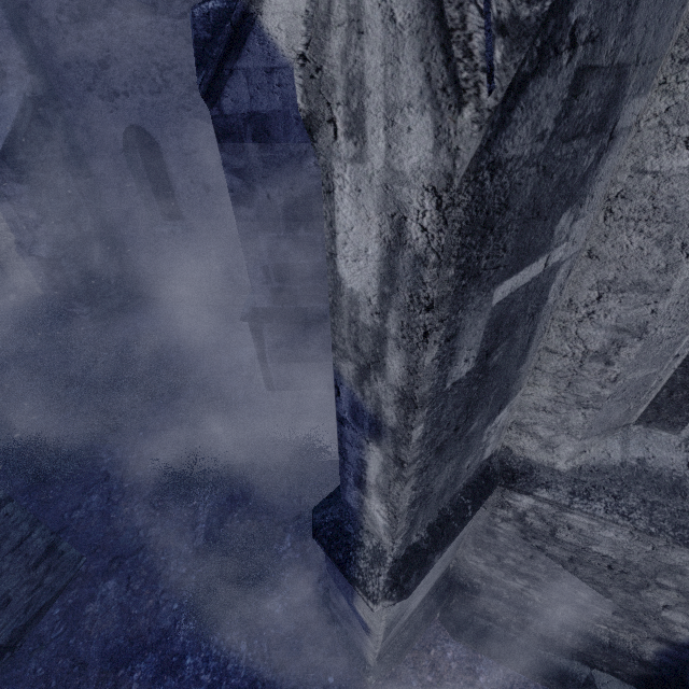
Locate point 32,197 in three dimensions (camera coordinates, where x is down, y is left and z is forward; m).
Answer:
(-2.91, 6.18, 6.83)

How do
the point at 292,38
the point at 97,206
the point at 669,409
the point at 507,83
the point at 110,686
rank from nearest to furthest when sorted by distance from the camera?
the point at 507,83 → the point at 669,409 → the point at 292,38 → the point at 110,686 → the point at 97,206

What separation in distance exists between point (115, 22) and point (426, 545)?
8973 millimetres

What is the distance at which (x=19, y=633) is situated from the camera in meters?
3.83

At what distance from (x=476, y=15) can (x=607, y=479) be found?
298 cm

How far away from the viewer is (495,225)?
3.34 ft

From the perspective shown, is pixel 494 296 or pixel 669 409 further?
pixel 669 409

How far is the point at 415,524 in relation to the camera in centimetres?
213

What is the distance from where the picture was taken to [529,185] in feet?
3.41

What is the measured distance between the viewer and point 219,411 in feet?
20.0

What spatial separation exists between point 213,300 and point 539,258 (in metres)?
9.03

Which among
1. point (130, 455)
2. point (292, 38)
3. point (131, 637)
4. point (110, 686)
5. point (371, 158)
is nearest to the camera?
point (371, 158)

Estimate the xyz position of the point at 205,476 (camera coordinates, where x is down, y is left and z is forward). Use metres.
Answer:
(1.94, 2.05, 5.07)

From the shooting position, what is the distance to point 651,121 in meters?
1.39

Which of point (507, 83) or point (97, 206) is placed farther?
point (97, 206)

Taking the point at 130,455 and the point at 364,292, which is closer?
the point at 364,292

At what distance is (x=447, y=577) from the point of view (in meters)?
3.96

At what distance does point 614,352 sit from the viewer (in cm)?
198

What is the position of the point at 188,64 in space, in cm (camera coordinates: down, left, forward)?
(-490, 272, 602)

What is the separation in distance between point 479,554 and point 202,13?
5.74 m

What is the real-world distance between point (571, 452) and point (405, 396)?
77.3 inches

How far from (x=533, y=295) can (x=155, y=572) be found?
5347 mm

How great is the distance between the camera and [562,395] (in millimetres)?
2275
